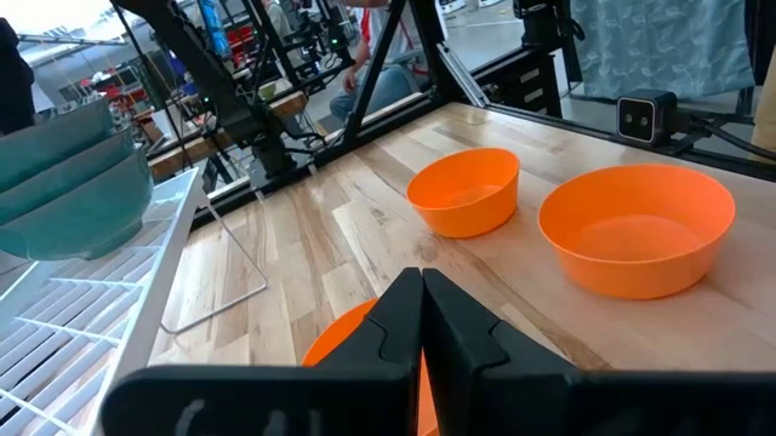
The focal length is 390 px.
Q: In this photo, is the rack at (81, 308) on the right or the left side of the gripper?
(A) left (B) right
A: A
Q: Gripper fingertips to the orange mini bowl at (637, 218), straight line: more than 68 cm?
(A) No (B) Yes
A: A
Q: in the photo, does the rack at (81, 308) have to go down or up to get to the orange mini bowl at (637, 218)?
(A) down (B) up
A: B
